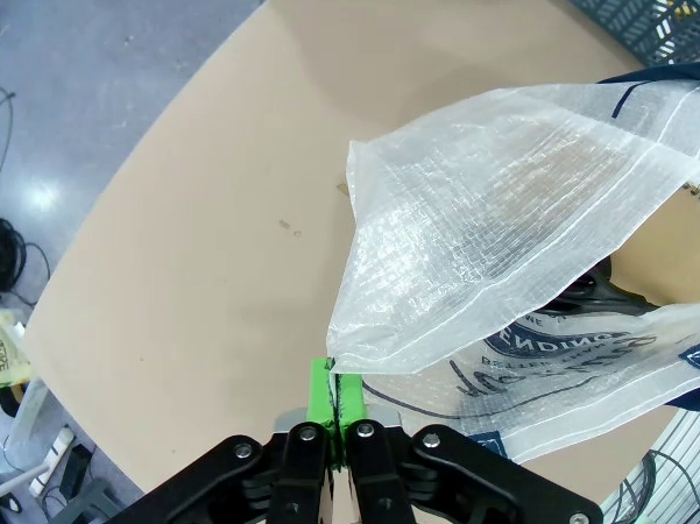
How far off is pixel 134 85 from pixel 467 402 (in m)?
1.520

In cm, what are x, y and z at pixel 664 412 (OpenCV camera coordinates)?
(32.0, 15.2, 32.5)

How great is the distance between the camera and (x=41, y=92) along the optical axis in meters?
1.359

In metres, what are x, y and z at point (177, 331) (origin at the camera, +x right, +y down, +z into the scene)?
(-0.159, 0.063, 0.365)

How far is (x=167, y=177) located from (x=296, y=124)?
0.430 feet

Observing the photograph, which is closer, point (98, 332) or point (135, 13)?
point (98, 332)

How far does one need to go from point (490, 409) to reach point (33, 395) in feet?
5.569

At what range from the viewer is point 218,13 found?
1278 millimetres

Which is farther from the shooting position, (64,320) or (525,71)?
(64,320)

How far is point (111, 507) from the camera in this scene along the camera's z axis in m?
1.229

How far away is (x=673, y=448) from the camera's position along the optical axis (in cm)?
32.8

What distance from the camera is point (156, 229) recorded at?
0.366 m

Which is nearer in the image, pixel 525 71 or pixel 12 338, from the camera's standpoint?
pixel 525 71

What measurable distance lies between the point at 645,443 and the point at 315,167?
424 mm

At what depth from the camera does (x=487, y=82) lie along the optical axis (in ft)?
1.122

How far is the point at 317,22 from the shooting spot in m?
0.355

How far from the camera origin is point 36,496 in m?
1.325

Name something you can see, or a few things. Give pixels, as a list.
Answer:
- bag (509, 246)
